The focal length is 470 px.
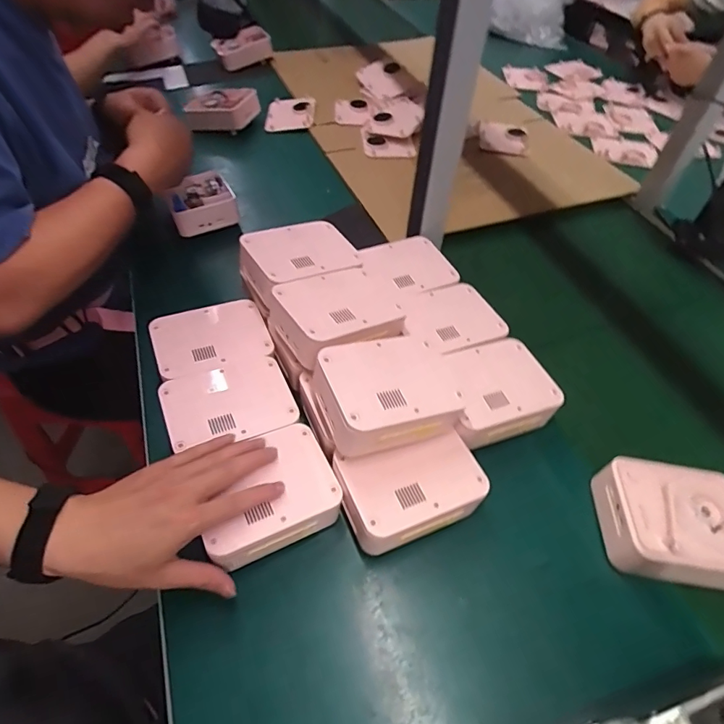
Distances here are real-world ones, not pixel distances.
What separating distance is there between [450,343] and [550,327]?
0.210 metres

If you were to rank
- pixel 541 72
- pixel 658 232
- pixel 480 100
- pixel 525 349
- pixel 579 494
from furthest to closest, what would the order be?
1. pixel 541 72
2. pixel 480 100
3. pixel 658 232
4. pixel 525 349
5. pixel 579 494

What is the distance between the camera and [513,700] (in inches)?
14.59

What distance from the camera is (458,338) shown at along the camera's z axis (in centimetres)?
52.9

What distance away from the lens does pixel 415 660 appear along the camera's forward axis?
39.0 cm

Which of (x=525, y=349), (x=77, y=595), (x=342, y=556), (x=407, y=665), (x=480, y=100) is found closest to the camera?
(x=407, y=665)

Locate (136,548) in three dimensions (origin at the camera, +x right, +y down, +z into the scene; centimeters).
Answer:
(-16.6, 13.7, 34.3)

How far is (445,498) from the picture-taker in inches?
16.57

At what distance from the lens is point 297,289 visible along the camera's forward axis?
0.506m

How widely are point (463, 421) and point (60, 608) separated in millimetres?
598

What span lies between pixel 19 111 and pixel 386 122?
0.602 metres

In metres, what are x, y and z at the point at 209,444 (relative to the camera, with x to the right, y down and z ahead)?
(-0.141, 0.076, 0.430)

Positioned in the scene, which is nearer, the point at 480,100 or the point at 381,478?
the point at 381,478

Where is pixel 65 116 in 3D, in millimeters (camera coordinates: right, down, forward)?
(-380, -314, 597)

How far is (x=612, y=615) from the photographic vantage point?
409 millimetres

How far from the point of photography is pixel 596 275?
0.759m

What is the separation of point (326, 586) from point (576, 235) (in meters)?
0.678

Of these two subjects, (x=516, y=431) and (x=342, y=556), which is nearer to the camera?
(x=342, y=556)

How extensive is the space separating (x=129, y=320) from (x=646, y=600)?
2.389 feet

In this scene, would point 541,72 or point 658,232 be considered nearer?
point 658,232

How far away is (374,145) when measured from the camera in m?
0.870

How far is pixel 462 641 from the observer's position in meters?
0.398

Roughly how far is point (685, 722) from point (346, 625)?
0.245 metres
